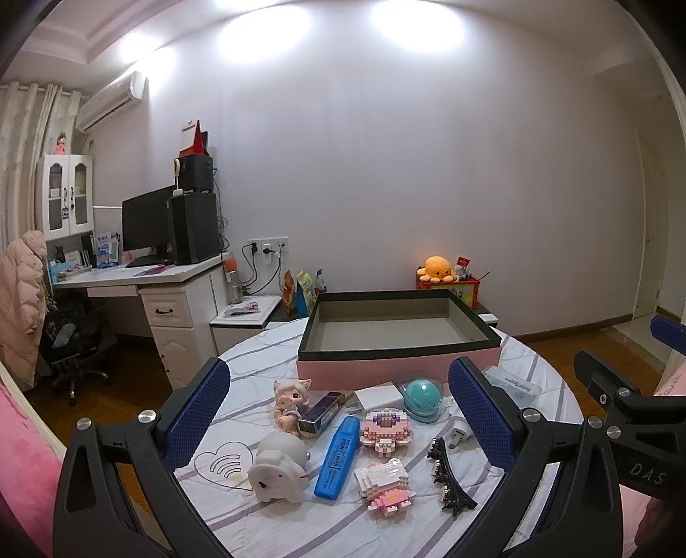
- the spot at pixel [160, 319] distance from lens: 107 cm
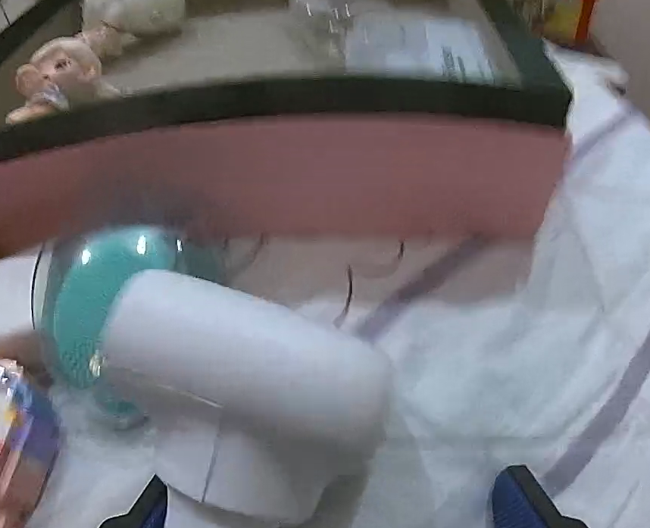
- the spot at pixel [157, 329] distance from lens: 8 cm
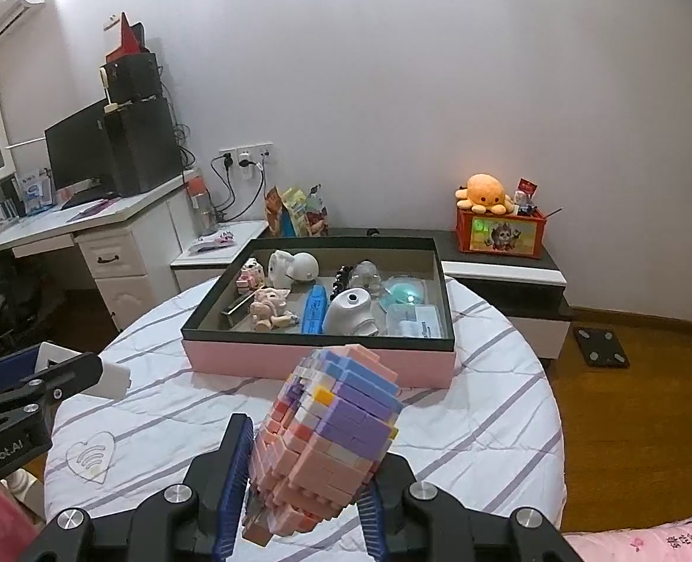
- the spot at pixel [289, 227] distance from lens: 132 cm
